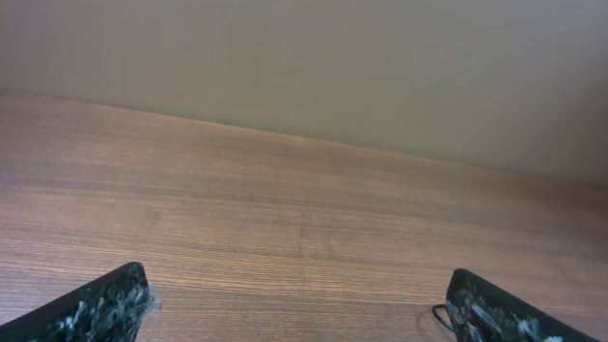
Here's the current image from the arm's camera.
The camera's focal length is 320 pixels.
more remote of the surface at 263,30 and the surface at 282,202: The surface at 263,30
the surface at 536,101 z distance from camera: 662 mm
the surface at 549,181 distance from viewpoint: 733 mm
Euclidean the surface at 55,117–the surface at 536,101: 900 mm
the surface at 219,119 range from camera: 611 mm
